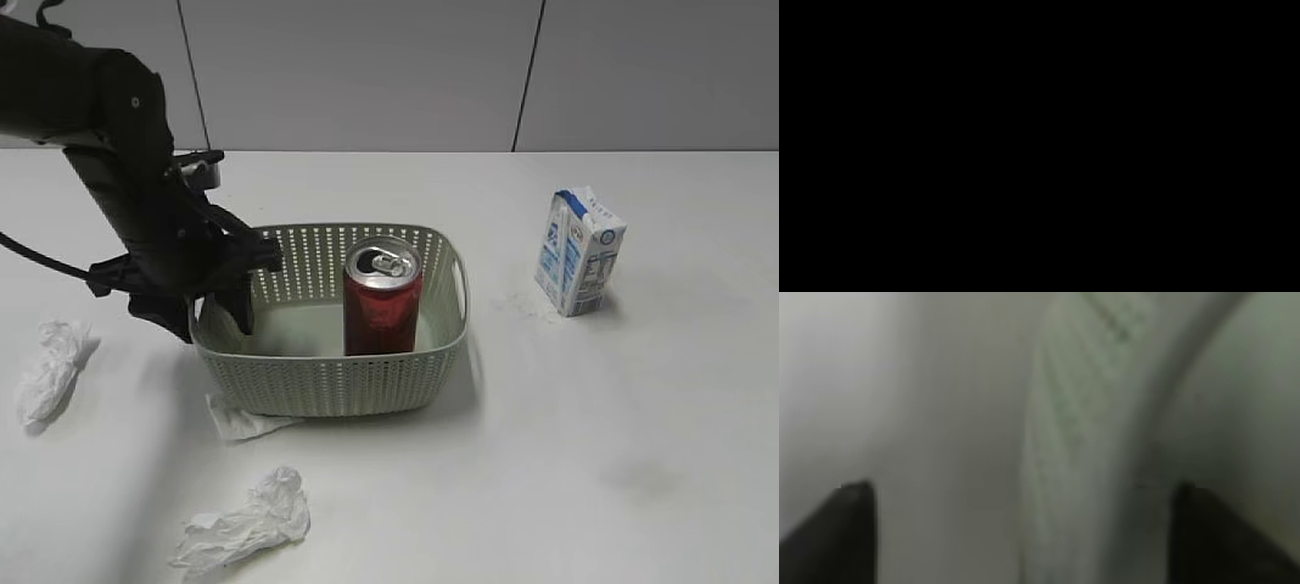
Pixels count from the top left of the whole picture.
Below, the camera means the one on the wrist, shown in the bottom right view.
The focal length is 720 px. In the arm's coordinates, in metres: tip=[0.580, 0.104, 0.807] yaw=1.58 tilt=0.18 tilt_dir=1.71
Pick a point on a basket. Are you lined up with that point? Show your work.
Basket: pixel (1125, 311)
Spot straight below the gripper: (993, 452)
Gap right in the image ~ 0.023 m
Gap up in the image ~ 0.033 m
Image right, in the arm's axes = (cos(yaw), sin(yaw)) = (cos(1.58), sin(1.58)) = (-0.009, 1.000)
Image up, in the arm's axes = (-sin(yaw), cos(yaw)) = (-1.000, -0.009)
Move = gap right * image right + gap up * image up = 0.023 * (-0.009, 1.000) + 0.033 * (-1.000, -0.009) = (-0.033, 0.023) m
Goal = tip + move = (0.580, 0.104) + (-0.033, 0.023) = (0.547, 0.127) m
Distance to move = sqrt((-0.033)**2 + 0.023**2) = 0.040 m
Lined up (within 0.02 m)? 0.040 >= 0.02, so no
